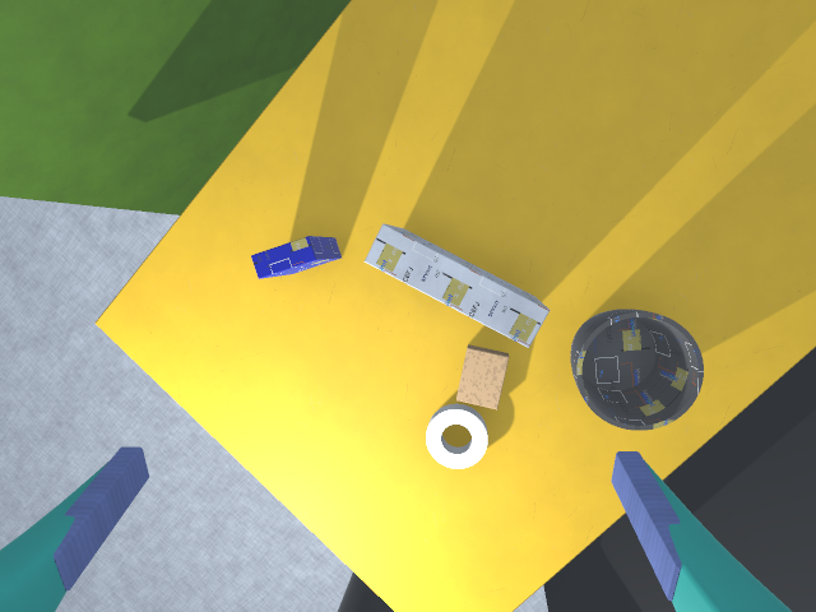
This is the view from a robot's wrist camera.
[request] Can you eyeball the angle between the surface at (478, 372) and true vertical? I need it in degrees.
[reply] 90
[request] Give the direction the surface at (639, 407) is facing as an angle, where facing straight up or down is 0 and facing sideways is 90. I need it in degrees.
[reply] 84
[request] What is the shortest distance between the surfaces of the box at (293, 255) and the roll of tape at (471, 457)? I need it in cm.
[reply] 19.2
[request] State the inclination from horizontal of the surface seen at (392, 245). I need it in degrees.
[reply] 0
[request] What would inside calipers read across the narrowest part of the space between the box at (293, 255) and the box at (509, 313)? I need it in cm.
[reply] 5.0
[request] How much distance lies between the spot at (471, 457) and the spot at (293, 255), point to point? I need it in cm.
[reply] 27.2
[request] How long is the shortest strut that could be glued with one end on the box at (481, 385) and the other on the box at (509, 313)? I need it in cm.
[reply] 3.0
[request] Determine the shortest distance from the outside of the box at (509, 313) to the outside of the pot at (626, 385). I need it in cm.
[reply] 4.5
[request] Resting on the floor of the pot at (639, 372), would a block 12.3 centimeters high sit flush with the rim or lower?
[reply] no
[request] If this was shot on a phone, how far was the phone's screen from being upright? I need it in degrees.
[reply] 80
